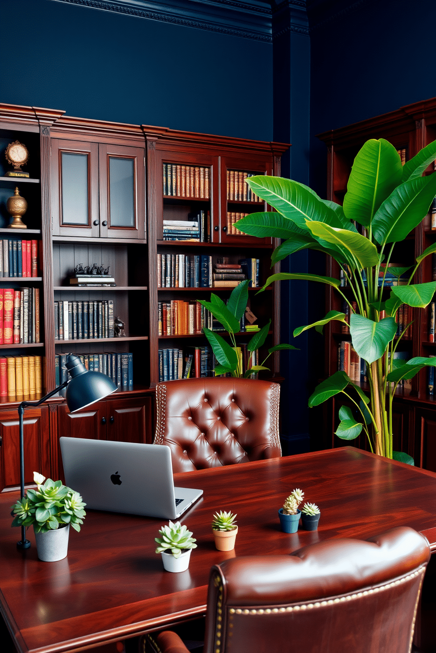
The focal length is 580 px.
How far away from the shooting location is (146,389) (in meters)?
3.70

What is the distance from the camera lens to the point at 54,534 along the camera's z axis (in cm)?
134

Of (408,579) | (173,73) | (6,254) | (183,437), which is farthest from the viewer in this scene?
(173,73)

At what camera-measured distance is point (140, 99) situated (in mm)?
4066

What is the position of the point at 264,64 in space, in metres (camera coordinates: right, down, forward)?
(0.36, -2.04, 4.54)

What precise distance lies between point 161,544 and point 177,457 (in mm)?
1053

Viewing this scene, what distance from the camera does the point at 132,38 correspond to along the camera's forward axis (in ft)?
13.2

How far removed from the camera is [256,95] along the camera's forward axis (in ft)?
14.8

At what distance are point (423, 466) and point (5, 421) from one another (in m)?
2.38

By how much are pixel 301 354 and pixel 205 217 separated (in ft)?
4.31

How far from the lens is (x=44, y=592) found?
3.94 feet

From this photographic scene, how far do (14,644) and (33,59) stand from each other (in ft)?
11.8

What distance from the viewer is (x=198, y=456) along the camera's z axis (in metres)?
2.36

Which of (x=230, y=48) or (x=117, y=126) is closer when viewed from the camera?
(x=117, y=126)

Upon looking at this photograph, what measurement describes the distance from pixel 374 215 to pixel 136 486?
1.82 meters

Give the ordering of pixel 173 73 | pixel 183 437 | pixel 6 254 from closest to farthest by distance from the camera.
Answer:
pixel 183 437 → pixel 6 254 → pixel 173 73

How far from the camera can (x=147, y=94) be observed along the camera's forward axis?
4086mm

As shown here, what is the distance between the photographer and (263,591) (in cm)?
78

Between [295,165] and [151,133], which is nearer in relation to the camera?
[151,133]

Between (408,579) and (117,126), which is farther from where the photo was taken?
(117,126)

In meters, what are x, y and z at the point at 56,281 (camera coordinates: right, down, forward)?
(-1.04, -0.29, 3.77)

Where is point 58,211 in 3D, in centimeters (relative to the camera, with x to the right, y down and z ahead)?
(-94, -68, 345)

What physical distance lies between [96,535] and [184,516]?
25 cm
